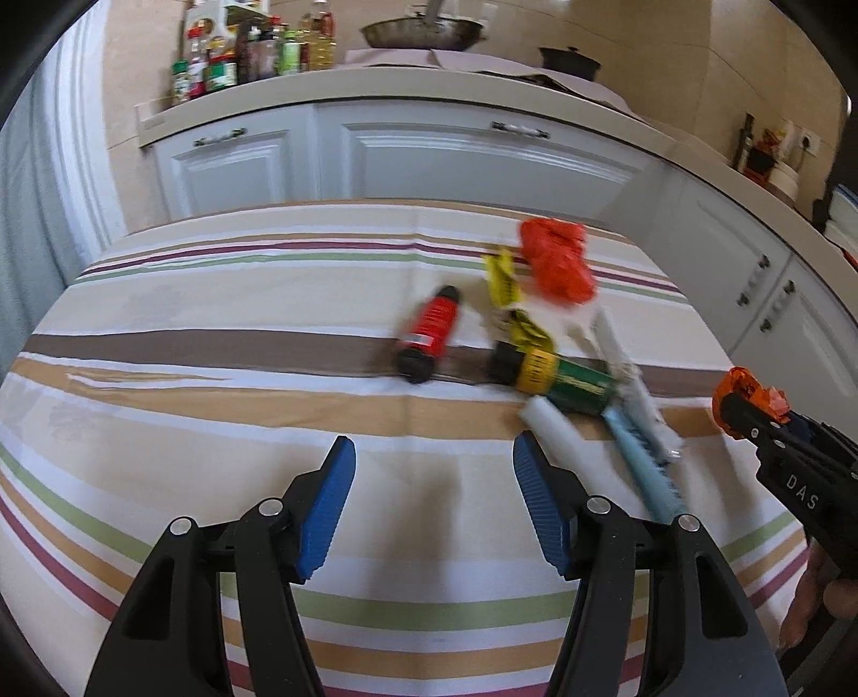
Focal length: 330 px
Operator: how far is it the light blue tube at column 663, row 499 to the red bag at column 552, row 245
Roughly is fine.
Robot: approx. 192 millimetres
Operator: Need the farther of the light blue tube at column 663, row 499 and the red bag at column 552, row 245 from the camera.
Robot: the red bag
Operator: What gripper opening do I need for the red bottle at column 421, row 347? Roughly is fine.
Robot: approx. 19 millimetres
Operator: Depth of the red bottle at column 421, row 347 from the viewer? Roughly is fine.
Robot: approx. 157 millimetres
